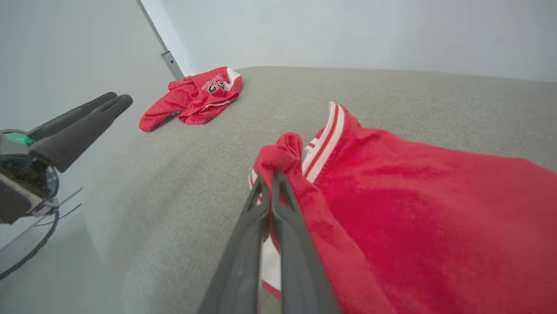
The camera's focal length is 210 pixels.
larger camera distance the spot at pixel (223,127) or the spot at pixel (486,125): spot at pixel (223,127)
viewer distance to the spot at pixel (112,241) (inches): 10
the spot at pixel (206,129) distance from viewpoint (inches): 14
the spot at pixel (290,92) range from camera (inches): 14
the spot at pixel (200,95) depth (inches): 16
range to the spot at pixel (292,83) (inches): 15
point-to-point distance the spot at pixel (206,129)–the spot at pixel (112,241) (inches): 8
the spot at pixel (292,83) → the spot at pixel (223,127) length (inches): 6
